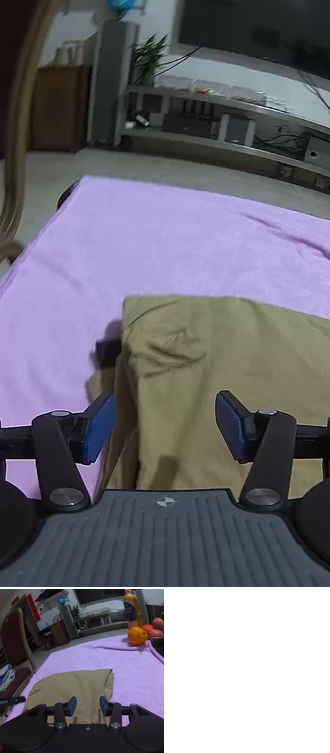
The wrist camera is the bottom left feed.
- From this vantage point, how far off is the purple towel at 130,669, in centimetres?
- It's about 27cm away.
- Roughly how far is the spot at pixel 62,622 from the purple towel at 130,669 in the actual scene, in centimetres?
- Estimated: 227cm.
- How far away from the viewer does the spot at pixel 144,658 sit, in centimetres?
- Its depth is about 29cm.
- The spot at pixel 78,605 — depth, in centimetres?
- 194cm, roughly.
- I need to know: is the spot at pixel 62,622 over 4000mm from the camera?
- No.
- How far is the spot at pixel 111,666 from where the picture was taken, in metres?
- The camera is 0.32m from the spot at pixel 111,666.
